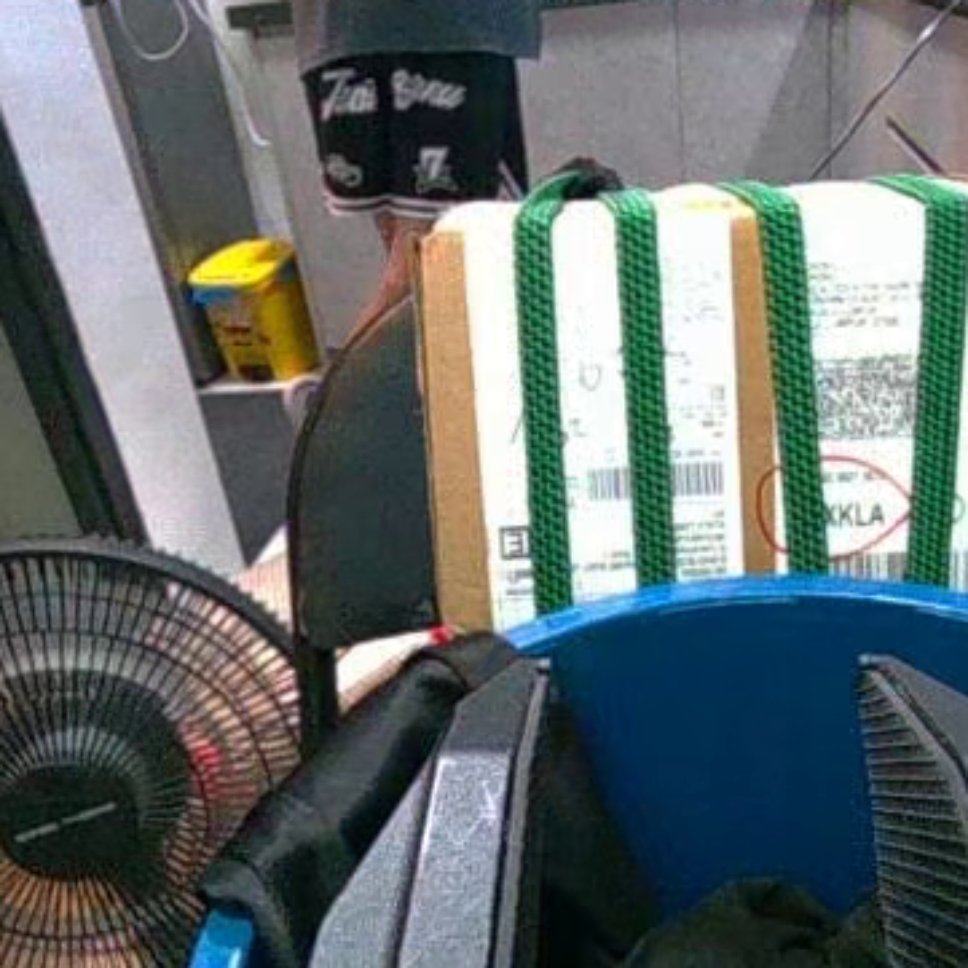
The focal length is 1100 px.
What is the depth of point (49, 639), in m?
0.633
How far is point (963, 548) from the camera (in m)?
0.404
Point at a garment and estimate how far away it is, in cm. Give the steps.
Pixel: (382, 127)
Edge pixels: (407, 56), (426, 215)
Size in pixels = √((426 − 407)² + (215 − 56)²) = 160 px
True size ≈ 18.8 cm
Depth = focal length × true size / size in pixels = 1100 × 18.8 / 160 = 129.2 cm
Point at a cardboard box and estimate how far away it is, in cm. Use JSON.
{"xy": [864, 229], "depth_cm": 38.8}
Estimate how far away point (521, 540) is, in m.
0.410
